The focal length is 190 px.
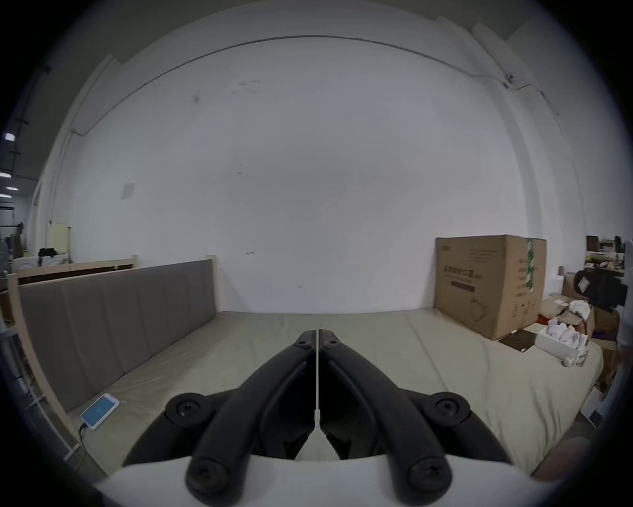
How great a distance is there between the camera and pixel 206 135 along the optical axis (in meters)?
1.107

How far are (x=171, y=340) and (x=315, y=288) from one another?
2.814 ft

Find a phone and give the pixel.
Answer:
(100, 411)

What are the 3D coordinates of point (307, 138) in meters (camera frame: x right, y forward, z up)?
(-0.065, 1.091, 0.770)

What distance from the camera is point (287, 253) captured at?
1.149m

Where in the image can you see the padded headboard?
[116, 328]

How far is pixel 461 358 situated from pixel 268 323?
924 millimetres

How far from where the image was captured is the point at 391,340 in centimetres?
72.9

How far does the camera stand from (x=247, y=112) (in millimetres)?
1085

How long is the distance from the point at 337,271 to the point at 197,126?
161.1 cm

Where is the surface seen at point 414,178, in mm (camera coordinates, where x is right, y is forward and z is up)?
(651, 1081, 507)

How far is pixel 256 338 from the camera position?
2.521 ft

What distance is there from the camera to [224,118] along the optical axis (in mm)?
1093

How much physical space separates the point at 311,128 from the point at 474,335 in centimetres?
153.9

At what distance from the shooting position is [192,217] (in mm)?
1155

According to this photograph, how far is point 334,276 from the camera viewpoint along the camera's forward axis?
114.8 centimetres
